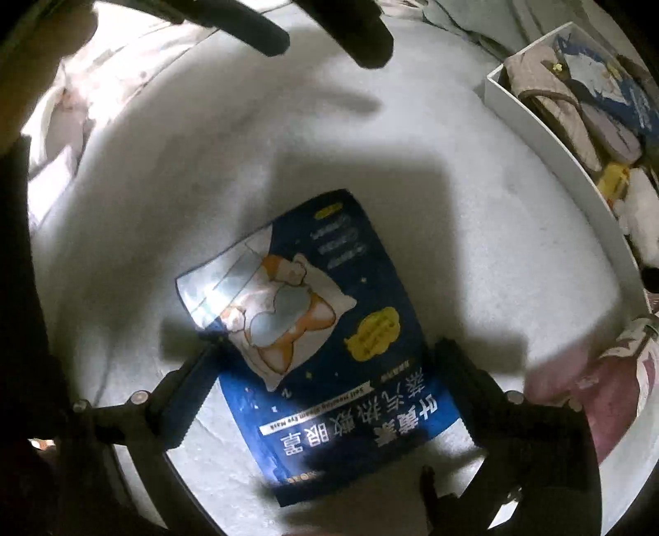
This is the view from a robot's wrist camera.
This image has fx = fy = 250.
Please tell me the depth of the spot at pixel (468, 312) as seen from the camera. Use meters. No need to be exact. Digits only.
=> 0.10
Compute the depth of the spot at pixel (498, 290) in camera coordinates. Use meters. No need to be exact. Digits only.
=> 0.10
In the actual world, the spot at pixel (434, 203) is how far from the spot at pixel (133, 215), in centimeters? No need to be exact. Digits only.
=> 19
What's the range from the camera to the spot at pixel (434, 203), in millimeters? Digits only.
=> 115
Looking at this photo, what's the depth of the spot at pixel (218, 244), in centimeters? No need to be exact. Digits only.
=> 12
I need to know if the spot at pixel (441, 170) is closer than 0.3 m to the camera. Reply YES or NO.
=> YES
